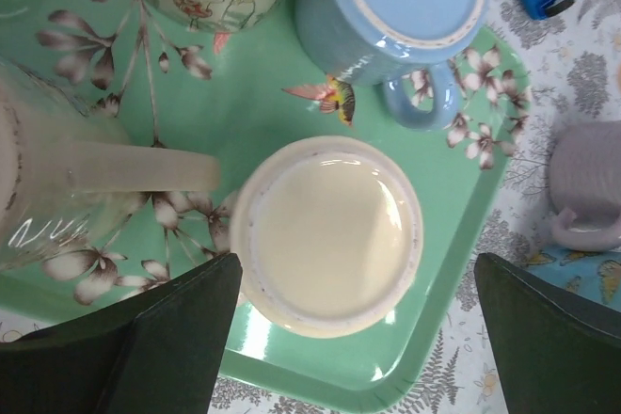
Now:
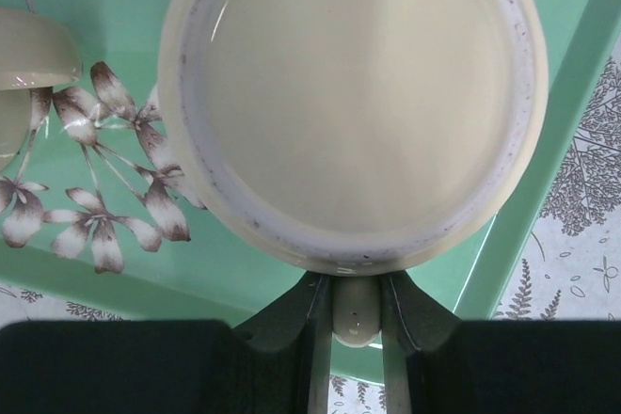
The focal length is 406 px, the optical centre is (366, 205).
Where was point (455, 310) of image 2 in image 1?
[400, 359]
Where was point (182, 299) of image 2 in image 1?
hidden
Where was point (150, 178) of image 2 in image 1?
[210, 256]
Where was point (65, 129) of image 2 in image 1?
[155, 216]
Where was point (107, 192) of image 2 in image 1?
[174, 264]
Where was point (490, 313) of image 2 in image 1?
[424, 360]
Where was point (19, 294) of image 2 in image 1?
hidden
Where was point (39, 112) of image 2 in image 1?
[138, 202]
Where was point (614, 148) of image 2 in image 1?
hidden
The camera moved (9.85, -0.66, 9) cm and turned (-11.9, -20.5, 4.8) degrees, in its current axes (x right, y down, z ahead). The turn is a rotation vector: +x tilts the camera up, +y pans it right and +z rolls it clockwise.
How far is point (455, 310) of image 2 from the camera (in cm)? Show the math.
In image 1: (400, 359)
Lens distortion: small
Corrected for the turn = (400, 359) rotated by (11.9, 20.5, -4.8) degrees = (562, 269)
Parallax in x = 562 − 455 = 107 px
Pixels from centre = 562 − 366 = 196 px
Depth = (focal length × move right − pixels from centre × move ahead) / parallax = (406 × 9.85 − 196 × 9) / 107 = (3999.1 − 1764) / 107 = 2235.1 / 107 = 20.9 cm
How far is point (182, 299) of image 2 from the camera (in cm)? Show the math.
In image 1: hidden, so can't triangulate
Estimated depth ≈ 19.8 cm
